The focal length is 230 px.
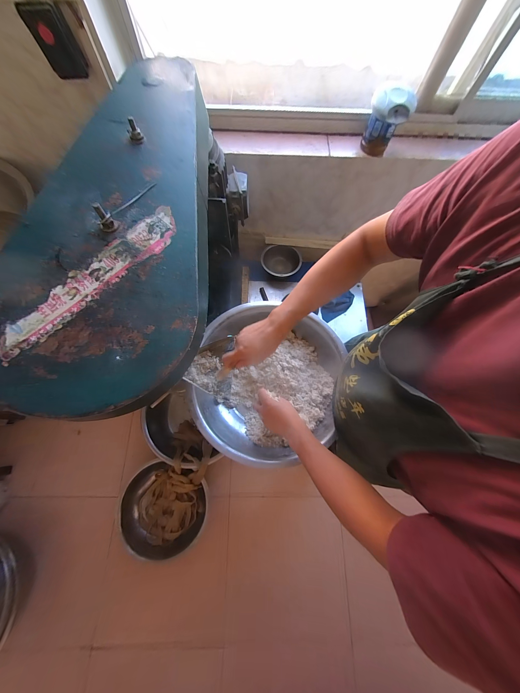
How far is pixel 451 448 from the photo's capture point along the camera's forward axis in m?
0.222

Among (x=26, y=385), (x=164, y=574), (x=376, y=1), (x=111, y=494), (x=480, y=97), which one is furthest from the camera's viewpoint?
(x=111, y=494)

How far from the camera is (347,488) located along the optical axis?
0.377m

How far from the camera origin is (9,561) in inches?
40.61

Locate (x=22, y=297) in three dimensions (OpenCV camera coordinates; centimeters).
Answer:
(-31.6, -6.5, 30.7)

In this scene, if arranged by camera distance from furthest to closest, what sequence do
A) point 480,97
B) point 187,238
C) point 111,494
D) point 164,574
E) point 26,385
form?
point 111,494 > point 164,574 > point 480,97 > point 187,238 > point 26,385

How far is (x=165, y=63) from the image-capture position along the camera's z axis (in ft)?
1.620

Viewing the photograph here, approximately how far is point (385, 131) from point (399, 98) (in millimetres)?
70

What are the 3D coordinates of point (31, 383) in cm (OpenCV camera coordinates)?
(-27.2, 4.4, 27.3)

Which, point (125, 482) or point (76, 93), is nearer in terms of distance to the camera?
point (76, 93)

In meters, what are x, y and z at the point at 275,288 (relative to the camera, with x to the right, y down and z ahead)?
(0.072, -0.274, 1.076)

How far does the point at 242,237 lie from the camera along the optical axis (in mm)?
1031

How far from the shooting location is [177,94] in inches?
18.23

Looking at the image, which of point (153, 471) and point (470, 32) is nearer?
point (470, 32)

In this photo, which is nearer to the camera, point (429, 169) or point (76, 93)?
point (76, 93)

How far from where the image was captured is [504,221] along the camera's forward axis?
20.5 cm

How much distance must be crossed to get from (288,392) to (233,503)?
91.5 centimetres

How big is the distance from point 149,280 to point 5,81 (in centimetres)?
82.6

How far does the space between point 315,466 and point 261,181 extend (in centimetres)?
90.3

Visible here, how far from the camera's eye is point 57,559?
107.1 centimetres

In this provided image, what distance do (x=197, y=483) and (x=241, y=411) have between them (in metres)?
0.720

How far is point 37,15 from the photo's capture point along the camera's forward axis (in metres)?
0.473

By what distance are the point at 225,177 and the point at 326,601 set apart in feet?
6.089
